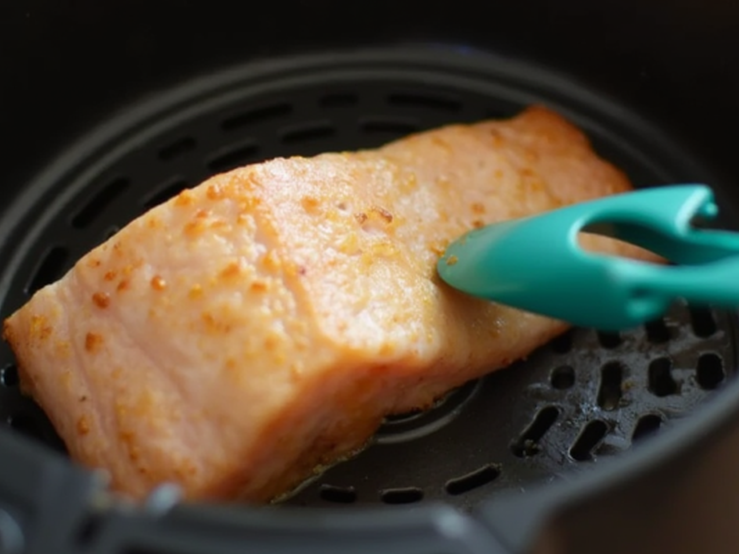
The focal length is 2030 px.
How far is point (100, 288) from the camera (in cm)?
47.2
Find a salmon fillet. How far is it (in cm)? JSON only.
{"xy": [291, 305], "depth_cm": 45.5}
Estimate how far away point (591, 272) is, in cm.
42.9
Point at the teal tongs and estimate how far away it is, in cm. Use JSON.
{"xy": [713, 270], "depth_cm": 39.3}
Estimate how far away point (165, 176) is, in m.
0.55
